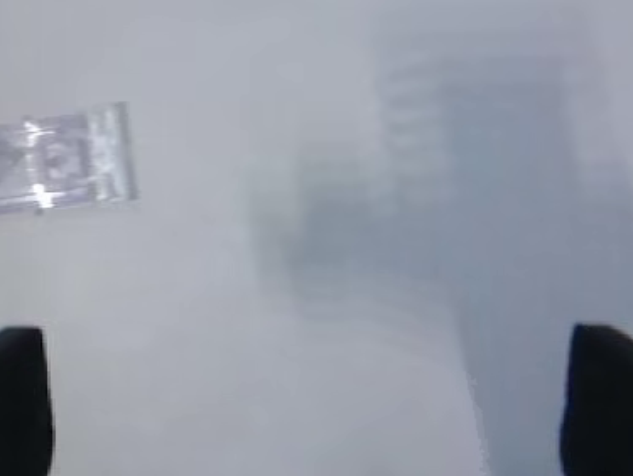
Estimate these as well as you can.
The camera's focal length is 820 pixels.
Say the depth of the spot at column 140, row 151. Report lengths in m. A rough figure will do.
0.32 m, roughly.
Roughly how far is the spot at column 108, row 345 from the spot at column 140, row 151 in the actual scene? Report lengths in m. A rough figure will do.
About 0.08 m, straight-line.
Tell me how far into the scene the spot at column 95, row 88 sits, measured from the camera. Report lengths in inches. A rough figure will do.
The depth is 12 in.
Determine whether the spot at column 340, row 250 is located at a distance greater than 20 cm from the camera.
Yes
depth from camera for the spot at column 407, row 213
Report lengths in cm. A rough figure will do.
32 cm or so.
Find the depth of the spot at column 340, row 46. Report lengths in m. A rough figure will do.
Its depth is about 0.31 m.
